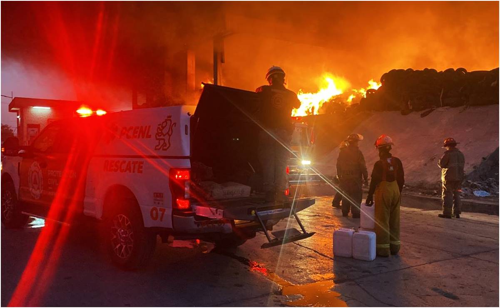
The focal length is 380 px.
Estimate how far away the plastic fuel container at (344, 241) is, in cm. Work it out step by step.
Edge pixels: (343, 228), (343, 257)
True size ≈ 38.6 cm
Size in pixels = 257 - 228 = 29 px
Distance = focal length · true size / size in pixels = 380 · 38.6 / 29 = 505.8 cm
